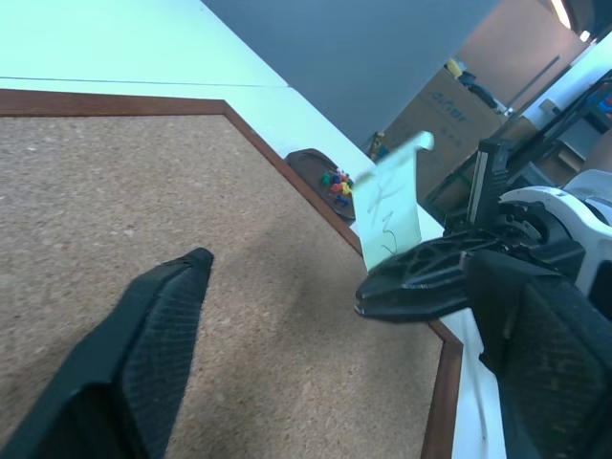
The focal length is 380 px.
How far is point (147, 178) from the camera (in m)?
0.21
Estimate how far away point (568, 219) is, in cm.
17.8
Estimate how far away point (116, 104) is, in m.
0.23
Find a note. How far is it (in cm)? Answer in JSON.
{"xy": [387, 205], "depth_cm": 18.6}
